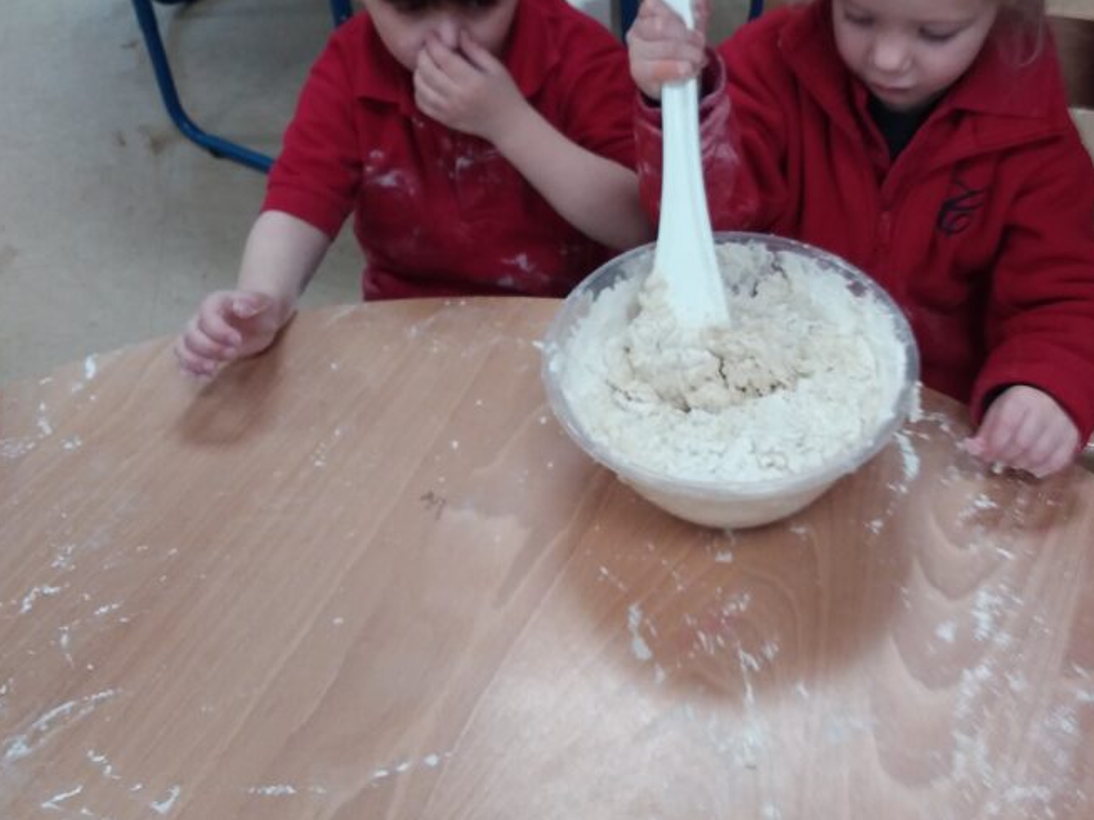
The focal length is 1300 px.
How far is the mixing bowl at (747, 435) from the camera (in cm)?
74.1
